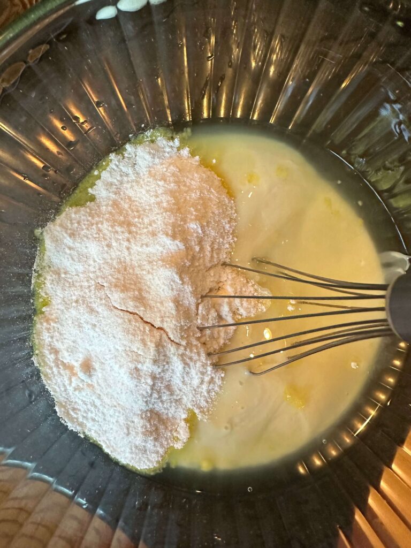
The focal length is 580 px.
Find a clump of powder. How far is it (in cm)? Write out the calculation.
Location: (141, 302)
Edges: (116, 458), (162, 137)
Span in the image = √((162 - 116)² + (458 - 137)²) = 324 px
Physical span ≈ 13.6 cm
Depth = focal length · physical span / span in the image = 580 · 13.6 / 324 = 24.3 cm
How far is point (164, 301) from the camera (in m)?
0.234
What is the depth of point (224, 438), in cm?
25.7
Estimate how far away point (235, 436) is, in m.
0.257
